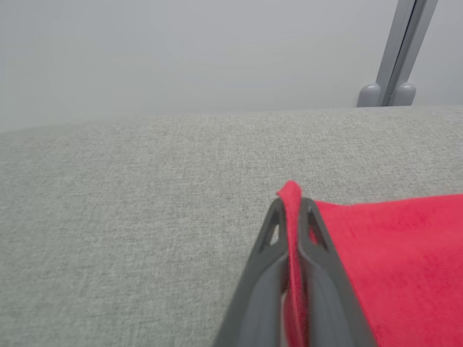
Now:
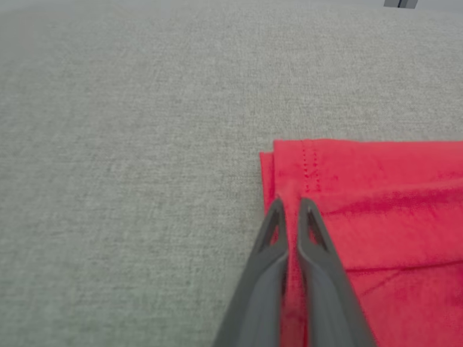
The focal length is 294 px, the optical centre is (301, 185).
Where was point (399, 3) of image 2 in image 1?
[396, 74]
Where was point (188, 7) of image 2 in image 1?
[173, 158]
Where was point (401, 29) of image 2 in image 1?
[445, 176]
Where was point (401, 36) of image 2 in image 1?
[450, 191]
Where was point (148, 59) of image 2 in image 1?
[120, 294]
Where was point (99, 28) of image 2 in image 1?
[51, 215]
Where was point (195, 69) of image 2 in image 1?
[191, 316]
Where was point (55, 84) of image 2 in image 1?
out of view
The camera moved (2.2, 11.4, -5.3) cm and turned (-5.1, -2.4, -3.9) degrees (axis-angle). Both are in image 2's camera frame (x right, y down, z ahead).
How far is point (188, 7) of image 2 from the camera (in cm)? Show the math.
In image 1: (173, 158)
Lens distortion: small
With the camera's turn undone = (173, 158) rotated by (5.1, 2.4, 3.9) degrees = (189, 124)
Disparity in y = 124 − 7 = 117 px
Pixels from centre = 124 − 185 = -61 px
Depth = (focal length × move down − pixels from centre × move ahead) / disparity = (294 × 11.4 − (-61) × (-5.3)) / 117 = (3351.6 − 323.3) / 117 = 3028.3 / 117 = 25.9 cm
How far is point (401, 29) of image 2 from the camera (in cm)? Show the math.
In image 1: (445, 176)
Lens distortion: small
With the camera's turn undone = (445, 176) rotated by (5.1, 2.4, 3.9) degrees = (463, 160)
Disparity in y = 160 − 29 = 131 px
Pixels from centre = 160 − 185 = -25 px
Depth = (focal length × move down − pixels from centre × move ahead) / disparity = (294 × 11.4 − (-25) × (-5.3)) / 131 = (3351.6 − 132.5) / 131 = 3219.1 / 131 = 24.6 cm
